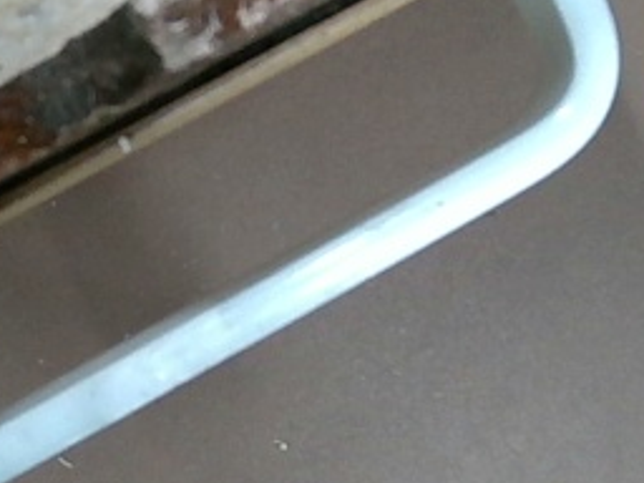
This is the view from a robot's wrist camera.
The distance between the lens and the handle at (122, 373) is 0.133 m.
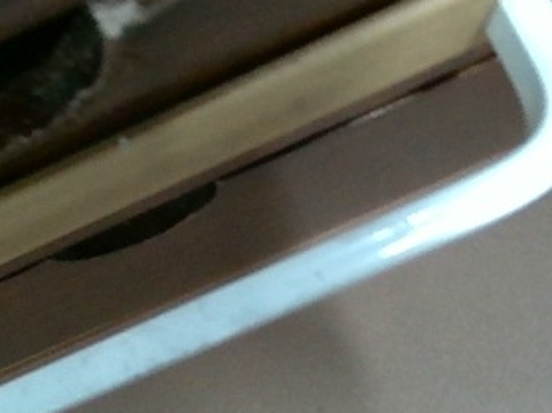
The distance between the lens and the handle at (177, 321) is 0.115 m.
